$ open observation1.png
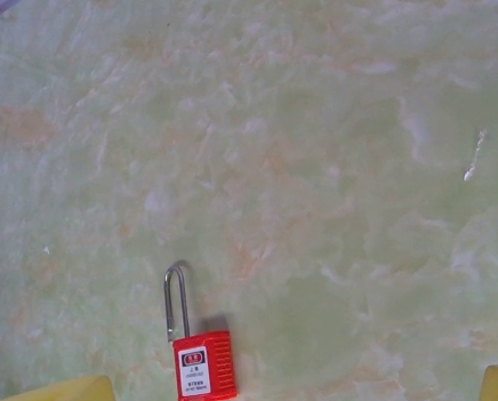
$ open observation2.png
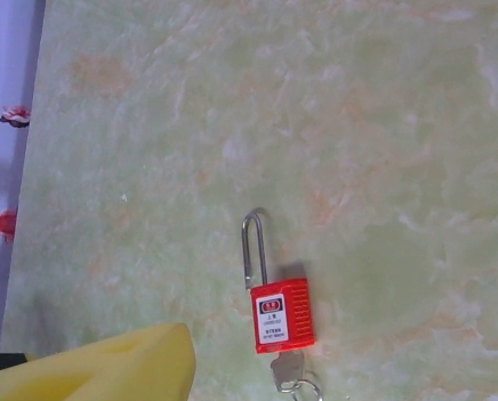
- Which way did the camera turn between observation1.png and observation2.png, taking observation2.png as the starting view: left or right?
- Right
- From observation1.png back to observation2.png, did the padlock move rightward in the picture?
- Yes
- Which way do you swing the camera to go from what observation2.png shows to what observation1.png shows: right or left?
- Right
